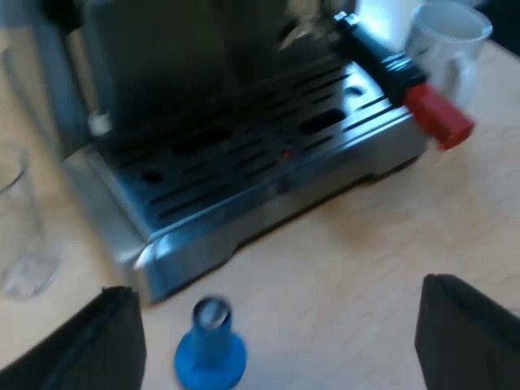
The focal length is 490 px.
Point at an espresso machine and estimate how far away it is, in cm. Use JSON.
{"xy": [203, 122], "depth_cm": 44.3}
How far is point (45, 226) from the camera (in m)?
0.42
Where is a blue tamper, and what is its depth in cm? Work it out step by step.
Position in the image: (210, 345)
Opposite edges: (179, 342), (244, 342)
Size in pixels = 244 - 179 = 65 px
Physical size: about 4.5 cm
Depth = focal length * physical size / size in pixels = 490 * 4.5 / 65 = 33.9 cm
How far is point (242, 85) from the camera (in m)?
0.47
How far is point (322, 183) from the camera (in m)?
0.43
